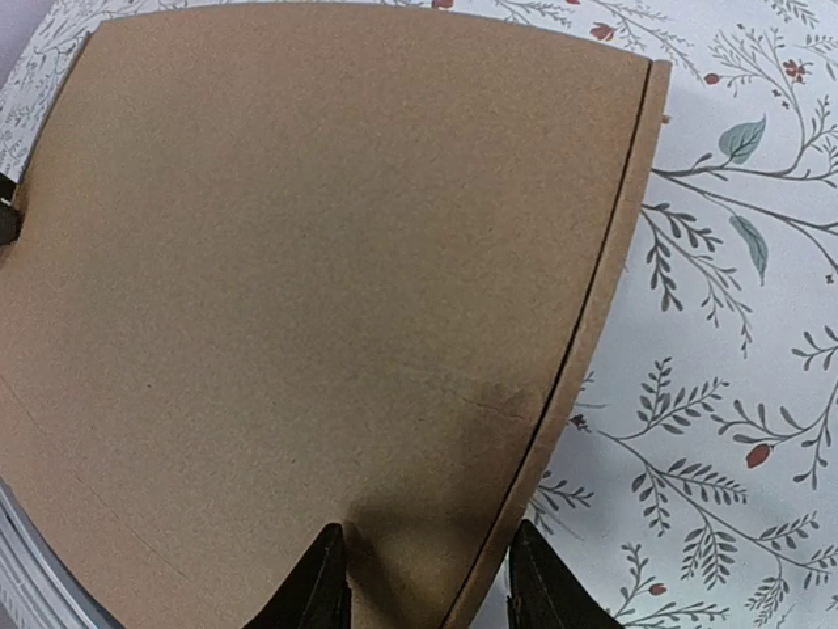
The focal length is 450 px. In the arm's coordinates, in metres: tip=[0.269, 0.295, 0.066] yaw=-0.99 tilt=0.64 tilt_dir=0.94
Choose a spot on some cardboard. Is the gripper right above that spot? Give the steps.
Cardboard: at (309, 274)
Spot straight below the gripper: (426, 542)
Offset right in the picture ≈ -0.025 m
Offset up in the picture ≈ 0.063 m
Picture right, in the arm's axes = (cos(yaw), sin(yaw)) = (cos(-0.99), sin(-0.99)) = (0.549, -0.836)
Picture up, in the arm's axes = (-sin(yaw), cos(yaw)) = (0.836, 0.549)
Move = offset right · picture right + offset up · picture up = -0.025 · (0.549, -0.836) + 0.063 · (0.836, 0.549) = (0.039, 0.055) m
Target = tip + move = (0.269, 0.295) + (0.039, 0.055) = (0.308, 0.350) m
Length of the move = √(0.039² + 0.055²) = 0.067 m
Lined up (within 0.02 m)? 0.067 ≥ 0.02, so no
